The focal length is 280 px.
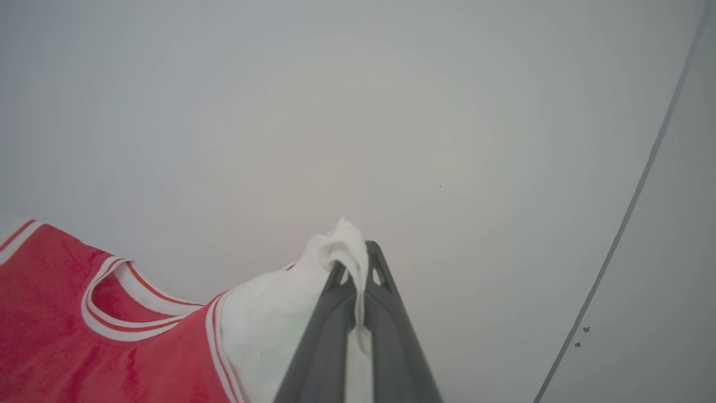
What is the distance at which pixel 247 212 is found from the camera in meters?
0.384

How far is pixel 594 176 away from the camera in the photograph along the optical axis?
309 millimetres

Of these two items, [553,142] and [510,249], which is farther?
[510,249]

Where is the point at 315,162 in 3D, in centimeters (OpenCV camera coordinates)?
(-5.3, -4.8, 34.9)

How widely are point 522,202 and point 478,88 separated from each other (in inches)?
5.58

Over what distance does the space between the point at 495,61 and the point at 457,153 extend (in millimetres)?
102

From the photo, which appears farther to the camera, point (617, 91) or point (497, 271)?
point (497, 271)

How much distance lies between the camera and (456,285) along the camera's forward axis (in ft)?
1.229

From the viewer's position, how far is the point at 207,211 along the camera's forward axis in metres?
0.394

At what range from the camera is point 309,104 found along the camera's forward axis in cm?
33.3

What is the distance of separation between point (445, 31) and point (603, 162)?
0.746 ft

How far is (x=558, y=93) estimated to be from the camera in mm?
291

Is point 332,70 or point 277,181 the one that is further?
point 277,181

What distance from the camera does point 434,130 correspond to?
1.056ft

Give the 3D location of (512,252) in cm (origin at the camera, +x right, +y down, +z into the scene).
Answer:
(19.7, 6.6, 35.1)

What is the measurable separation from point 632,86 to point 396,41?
0.251 meters

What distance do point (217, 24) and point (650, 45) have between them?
471 mm

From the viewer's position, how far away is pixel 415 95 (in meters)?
0.314

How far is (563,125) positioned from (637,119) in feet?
0.246

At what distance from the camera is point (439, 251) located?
1.186 ft

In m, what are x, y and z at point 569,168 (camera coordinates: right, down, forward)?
(0.240, -0.036, 0.311)
